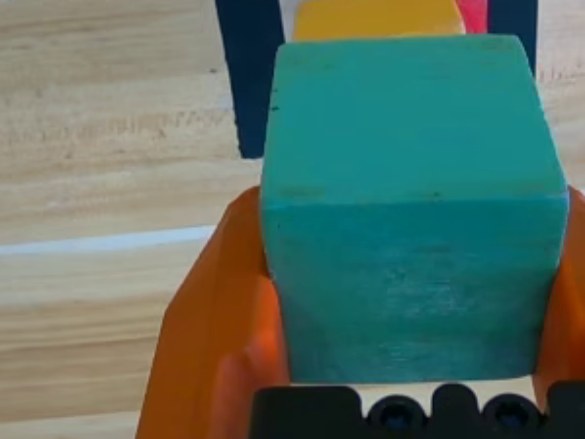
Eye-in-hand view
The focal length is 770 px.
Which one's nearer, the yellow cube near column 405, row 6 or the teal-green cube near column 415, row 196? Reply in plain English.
Comparing how far the yellow cube near column 405, row 6 and the teal-green cube near column 415, row 196 are from the camera, the nearer is the teal-green cube.

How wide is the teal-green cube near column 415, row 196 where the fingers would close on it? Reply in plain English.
The real width of the teal-green cube near column 415, row 196 is roughly 4.0 cm.

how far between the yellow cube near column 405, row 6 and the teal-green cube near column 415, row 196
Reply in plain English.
The direct distance between the yellow cube near column 405, row 6 and the teal-green cube near column 415, row 196 works out to 9.3 cm.

